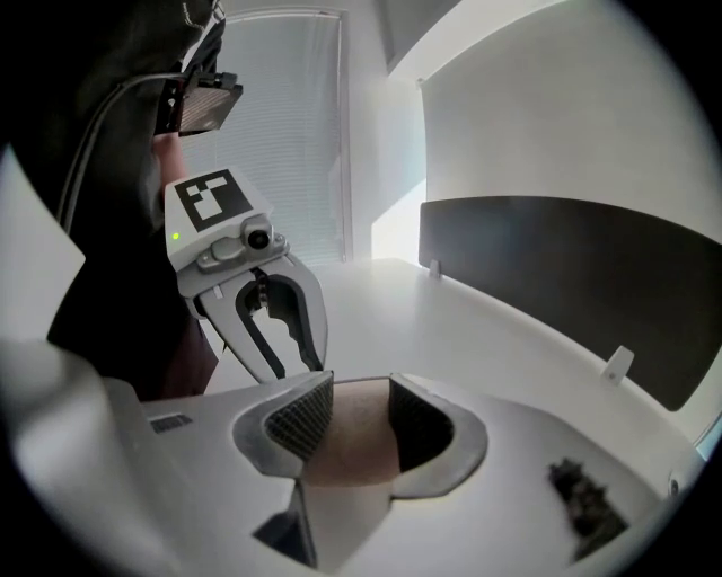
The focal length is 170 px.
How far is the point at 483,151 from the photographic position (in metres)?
0.41

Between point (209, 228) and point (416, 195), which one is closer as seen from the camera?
point (209, 228)

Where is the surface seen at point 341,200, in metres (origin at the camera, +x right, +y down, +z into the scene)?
(-0.099, -0.397, 0.720)

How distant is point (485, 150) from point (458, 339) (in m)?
0.62

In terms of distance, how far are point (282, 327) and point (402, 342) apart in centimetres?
23.3

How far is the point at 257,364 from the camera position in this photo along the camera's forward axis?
10.0cm

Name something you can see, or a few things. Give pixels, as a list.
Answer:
- lid [355,434]

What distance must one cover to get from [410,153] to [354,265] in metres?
0.62

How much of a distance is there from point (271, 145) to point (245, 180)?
29.26 inches

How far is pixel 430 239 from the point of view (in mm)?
548

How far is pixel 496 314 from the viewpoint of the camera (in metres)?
0.32

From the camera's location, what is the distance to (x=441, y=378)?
196 millimetres

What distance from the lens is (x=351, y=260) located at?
32.41 inches

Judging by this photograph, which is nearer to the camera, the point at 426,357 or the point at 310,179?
the point at 426,357

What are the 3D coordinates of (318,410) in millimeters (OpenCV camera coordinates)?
(-25, 69, 81)

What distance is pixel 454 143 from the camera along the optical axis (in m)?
0.51

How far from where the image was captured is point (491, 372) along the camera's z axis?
189mm

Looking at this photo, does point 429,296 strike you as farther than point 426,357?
Yes
